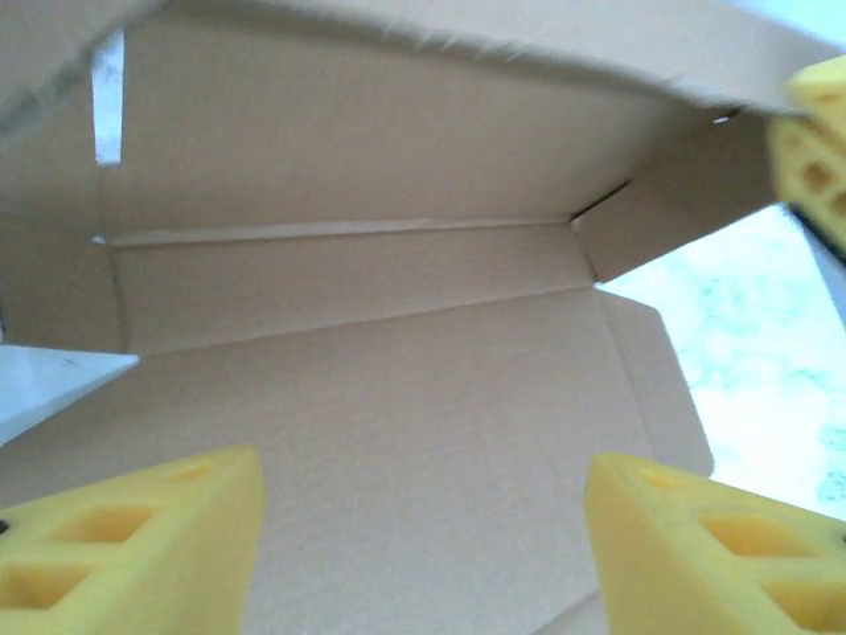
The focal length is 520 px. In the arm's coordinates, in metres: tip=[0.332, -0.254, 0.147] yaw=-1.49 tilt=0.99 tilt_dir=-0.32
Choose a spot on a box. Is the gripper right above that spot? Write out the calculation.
Box: at (362, 214)
Where the gripper would land: (253, 493)
Error right in the picture ≈ 0.031 m
Error up in the picture ≈ 0.127 m
Picture right, in the arm's axes = (cos(yaw), sin(yaw)) = (cos(-1.49), sin(-1.49)) = (0.081, -0.997)
Picture up, in the arm's axes = (-sin(yaw), cos(yaw)) = (0.997, 0.081)
Move = error right × picture right + error up × picture up = 0.031 × (0.081, -0.997) + 0.127 × (0.997, 0.081) = (0.129, -0.021) m
Target = tip + move = (0.332, -0.254) + (0.129, -0.021) = (0.461, -0.275) m
Distance to move = √(0.129² + (-0.021)²) = 0.131 m
Lined up (within 0.02 m)? 0.131 ≥ 0.02, so no
